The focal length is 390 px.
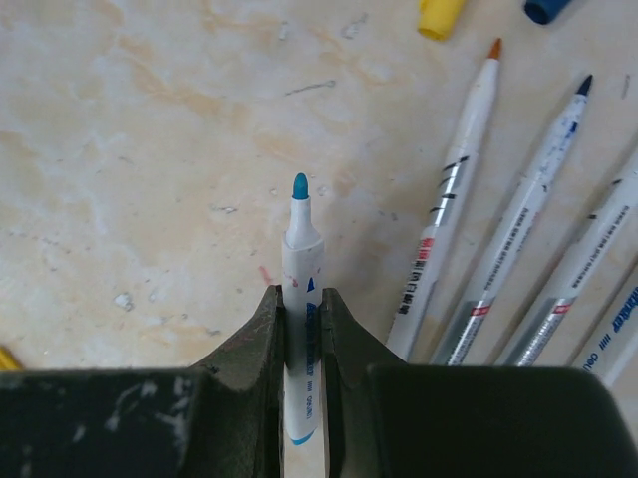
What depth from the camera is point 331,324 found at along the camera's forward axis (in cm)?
10.5

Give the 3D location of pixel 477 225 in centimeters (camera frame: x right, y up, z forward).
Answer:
(5.7, 0.6, 14.1)

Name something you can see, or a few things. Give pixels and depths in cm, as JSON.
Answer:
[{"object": "bared pen", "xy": [301, 234], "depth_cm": 12.1}]

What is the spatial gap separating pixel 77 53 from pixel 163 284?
9.8cm

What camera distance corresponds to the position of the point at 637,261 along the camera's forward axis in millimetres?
135

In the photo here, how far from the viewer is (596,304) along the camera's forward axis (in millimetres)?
140

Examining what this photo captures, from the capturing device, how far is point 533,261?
14.0 centimetres

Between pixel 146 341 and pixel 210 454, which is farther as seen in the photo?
pixel 146 341

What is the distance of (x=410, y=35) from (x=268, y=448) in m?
0.131

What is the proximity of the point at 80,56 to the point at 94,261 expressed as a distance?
84mm

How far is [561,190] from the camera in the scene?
135 millimetres

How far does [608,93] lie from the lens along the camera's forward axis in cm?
12.6

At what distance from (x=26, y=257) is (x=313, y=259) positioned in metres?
0.140

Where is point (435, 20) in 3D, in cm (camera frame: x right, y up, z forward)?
(3.7, 7.0, 12.3)

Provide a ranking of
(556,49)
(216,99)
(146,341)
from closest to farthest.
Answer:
(556,49)
(216,99)
(146,341)

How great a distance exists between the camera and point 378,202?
145mm

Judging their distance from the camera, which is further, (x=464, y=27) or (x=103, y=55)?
(x=103, y=55)

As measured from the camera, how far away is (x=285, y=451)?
0.174 meters
